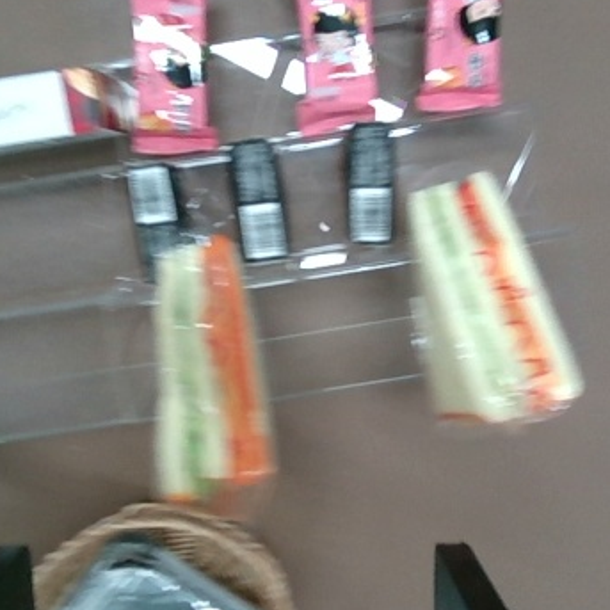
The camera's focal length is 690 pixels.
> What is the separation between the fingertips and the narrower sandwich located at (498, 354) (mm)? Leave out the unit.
212
